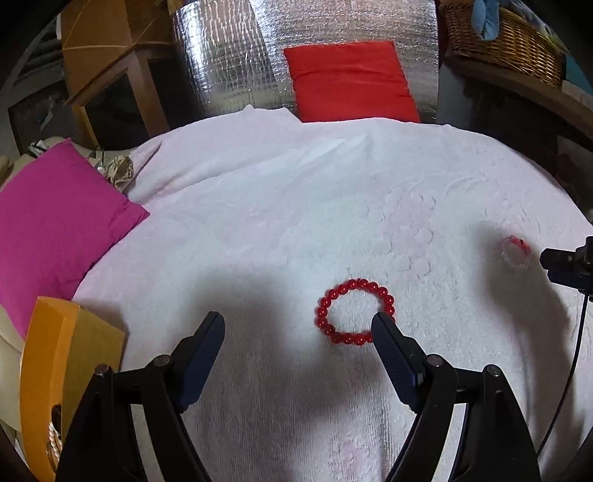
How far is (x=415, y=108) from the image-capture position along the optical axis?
0.567 metres

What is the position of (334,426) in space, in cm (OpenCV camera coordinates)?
(2.5, 11.3, 11.7)

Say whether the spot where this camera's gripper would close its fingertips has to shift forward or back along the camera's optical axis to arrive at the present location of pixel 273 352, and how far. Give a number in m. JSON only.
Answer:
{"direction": "forward", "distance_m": 0.031}

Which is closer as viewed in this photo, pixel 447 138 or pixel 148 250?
pixel 148 250

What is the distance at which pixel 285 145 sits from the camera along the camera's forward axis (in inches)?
16.41

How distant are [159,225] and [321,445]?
358 mm

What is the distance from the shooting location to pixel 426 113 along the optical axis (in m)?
0.710

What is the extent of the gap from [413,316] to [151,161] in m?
0.560

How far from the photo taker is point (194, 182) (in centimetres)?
40.7

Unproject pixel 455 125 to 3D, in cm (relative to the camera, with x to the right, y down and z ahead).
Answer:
(73.7, -59.6, 73.4)

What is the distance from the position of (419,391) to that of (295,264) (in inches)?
6.40

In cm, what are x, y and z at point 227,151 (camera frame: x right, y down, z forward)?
(-13.9, -21.0, 41.7)

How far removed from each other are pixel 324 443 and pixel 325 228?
19.6 centimetres

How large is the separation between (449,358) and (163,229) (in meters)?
0.381

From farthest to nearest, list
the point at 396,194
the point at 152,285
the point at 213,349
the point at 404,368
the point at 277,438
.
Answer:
1. the point at 396,194
2. the point at 152,285
3. the point at 277,438
4. the point at 213,349
5. the point at 404,368

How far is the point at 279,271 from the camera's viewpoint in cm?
21.1

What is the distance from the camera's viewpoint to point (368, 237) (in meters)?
0.219

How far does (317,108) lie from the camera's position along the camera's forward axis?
56.9 centimetres

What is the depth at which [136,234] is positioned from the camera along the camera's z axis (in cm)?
32.0

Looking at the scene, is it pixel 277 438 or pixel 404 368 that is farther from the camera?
pixel 277 438

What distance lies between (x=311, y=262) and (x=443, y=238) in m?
0.142

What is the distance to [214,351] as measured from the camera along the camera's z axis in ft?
0.313

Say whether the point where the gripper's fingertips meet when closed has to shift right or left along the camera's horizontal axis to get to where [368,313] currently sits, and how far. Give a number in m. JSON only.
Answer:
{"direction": "right", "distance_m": 0.057}

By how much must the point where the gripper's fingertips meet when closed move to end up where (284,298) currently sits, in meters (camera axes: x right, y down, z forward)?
(-0.010, 0.003, 0.062)

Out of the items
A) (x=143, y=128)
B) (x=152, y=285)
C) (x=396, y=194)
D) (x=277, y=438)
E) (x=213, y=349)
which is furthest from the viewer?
(x=143, y=128)

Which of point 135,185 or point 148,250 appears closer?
point 148,250

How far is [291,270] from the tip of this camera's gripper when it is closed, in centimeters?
8.3
